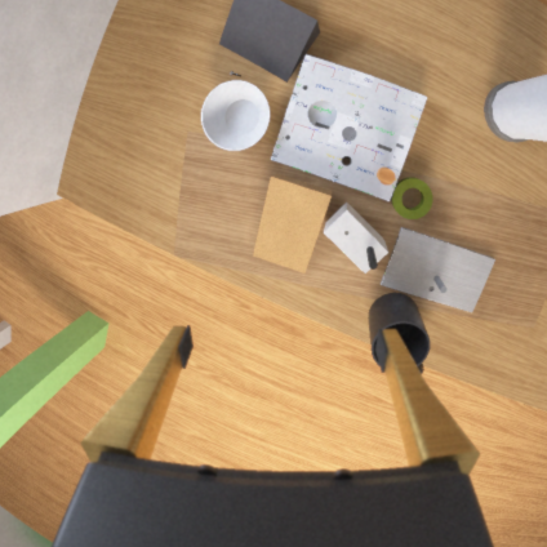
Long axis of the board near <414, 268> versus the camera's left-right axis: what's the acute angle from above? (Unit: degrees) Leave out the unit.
15
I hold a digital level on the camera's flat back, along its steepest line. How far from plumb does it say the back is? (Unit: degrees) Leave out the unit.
68
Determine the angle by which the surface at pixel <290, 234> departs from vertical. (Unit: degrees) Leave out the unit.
70
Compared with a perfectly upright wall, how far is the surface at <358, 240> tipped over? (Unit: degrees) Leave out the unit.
90
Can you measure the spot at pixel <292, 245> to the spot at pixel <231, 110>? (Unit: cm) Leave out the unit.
21.8
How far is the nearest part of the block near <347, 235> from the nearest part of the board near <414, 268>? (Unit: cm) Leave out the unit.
1.8
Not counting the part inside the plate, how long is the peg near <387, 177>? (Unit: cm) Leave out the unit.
3.6
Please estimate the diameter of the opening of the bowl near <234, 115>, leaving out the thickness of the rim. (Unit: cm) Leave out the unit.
9.3
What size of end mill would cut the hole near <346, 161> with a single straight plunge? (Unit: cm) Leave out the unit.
1.4
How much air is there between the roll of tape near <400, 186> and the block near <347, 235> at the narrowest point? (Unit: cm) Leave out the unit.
4.2
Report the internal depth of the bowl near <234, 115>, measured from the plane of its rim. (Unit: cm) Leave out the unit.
3.9
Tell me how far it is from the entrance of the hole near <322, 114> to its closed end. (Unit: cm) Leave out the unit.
1.0
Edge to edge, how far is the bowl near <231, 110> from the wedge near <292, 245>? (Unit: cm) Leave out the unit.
4.9
